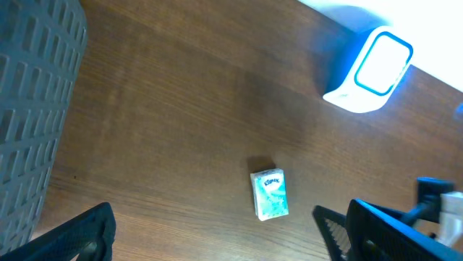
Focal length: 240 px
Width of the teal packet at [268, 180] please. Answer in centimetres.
5.2 cm.
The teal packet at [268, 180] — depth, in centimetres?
37.9 cm.
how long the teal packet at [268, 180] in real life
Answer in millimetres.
79 mm.
